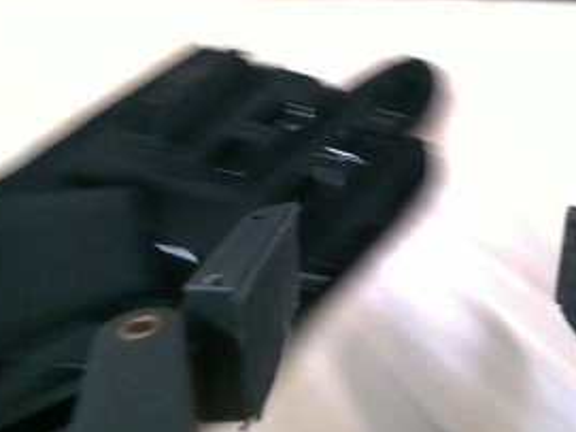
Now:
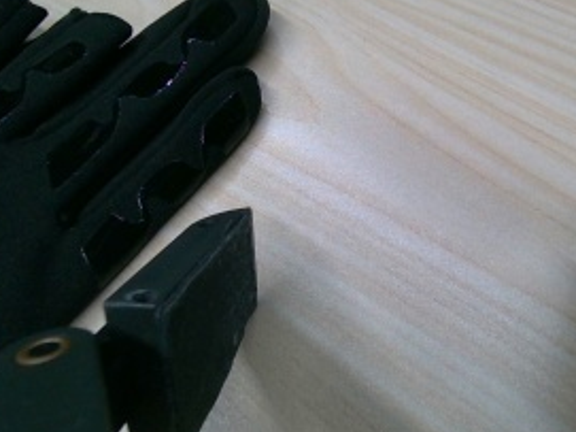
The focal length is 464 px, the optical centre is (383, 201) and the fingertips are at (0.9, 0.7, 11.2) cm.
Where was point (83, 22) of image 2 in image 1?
[289, 81]
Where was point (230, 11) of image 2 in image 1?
[411, 84]
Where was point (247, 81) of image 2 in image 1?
[416, 148]
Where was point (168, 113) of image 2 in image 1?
[358, 171]
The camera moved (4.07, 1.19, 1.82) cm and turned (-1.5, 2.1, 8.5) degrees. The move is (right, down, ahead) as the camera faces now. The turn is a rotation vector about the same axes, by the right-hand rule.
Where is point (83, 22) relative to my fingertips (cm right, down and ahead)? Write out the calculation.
In image 1: (289, 81)
Lens distortion: small
Without the rotation = (289, 81) rotated by (1.5, -2.1, -8.5) degrees = (253, 84)
Disparity in x = 253 - 83 = 170 px
Pixels from centre = 253 - 383 = -130 px
Depth = (focal length · move right - pixels from centre · move ahead) / disparity = (464 · 4.07 - (-130) · 1.82) / 170 = (1888.48 - (-236.6)) / 170 = 2125.08 / 170 = 12.5 cm
Right of the camera = (x - centre x) · depth / focal length = (83 - 383) · 12.5 / 464 = -8.1 cm
Down from the camera = (y - centre y) · depth / focal length = (22 - 201) · 12.5 / 464 = -4.8 cm
Offset = (right, down, depth) - fingertips = (-8.1, -4.8, 12.5) - (0.9, 0.7, 11.2) = (-9.0, -5.5, 1.3) cm
Between the fingers? no
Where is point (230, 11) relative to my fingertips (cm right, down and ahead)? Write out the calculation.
In image 1: (411, 84)
Lens distortion: small
Without the rotation = (411, 84) rotated by (1.5, -2.1, -8.5) degrees = (376, 70)
Disparity in x = 376 - 230 = 146 px
Pixels from centre = 376 - 383 = -7 px
Depth = (focal length · move right - pixels from centre · move ahead) / disparity = (464 · 4.07 - (-7) · 1.82) / 146 = (1888.48 - (-12.74)) / 146 = 1901.22 / 146 = 13.0 cm
Right of the camera = (x - centre x) · depth / focal length = (230 - 383) · 13.0 / 464 = -4.3 cm
Down from the camera = (y - centre y) · depth / focal length = (11 - 201) · 13.0 / 464 = -5.3 cm
Offset = (right, down, depth) - fingertips = (-4.3, -5.3, 13.0) - (0.9, 0.7, 11.2) = (-5.2, -6.0, 1.8) cm
Between the fingers? no
